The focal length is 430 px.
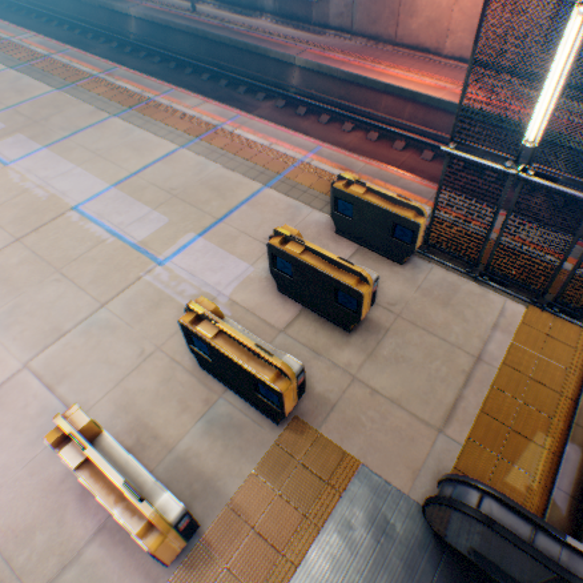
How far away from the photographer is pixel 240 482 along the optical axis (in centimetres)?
615

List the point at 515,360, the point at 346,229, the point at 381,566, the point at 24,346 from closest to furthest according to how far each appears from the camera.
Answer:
1. the point at 381,566
2. the point at 515,360
3. the point at 24,346
4. the point at 346,229

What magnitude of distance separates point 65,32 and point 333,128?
16.4 m

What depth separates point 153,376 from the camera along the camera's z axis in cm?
724

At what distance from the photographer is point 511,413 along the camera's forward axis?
21.3 ft

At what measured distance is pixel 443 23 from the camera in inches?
548

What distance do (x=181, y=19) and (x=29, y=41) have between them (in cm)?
622

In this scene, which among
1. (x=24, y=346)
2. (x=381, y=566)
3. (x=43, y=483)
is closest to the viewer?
(x=381, y=566)

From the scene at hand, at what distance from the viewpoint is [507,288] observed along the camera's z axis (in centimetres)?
803

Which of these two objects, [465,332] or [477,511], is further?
[465,332]

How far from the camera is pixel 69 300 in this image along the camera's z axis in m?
8.34

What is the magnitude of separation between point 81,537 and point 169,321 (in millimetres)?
3286

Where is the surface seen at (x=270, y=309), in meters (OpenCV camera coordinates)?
(-0.35, 0.29, 7.96)

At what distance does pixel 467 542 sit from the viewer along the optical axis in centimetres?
511

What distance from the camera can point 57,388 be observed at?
23.6ft

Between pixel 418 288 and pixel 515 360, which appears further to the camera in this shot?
pixel 418 288

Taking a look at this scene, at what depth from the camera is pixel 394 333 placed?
750 centimetres

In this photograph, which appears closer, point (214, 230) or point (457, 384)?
point (457, 384)

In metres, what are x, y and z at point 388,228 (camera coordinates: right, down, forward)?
(1.89, -1.25, 8.05)

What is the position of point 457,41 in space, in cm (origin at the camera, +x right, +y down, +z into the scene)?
(594, -893, 1404)

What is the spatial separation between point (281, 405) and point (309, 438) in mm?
894

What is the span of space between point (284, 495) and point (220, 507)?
84cm

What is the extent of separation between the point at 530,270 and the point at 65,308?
8.58 meters
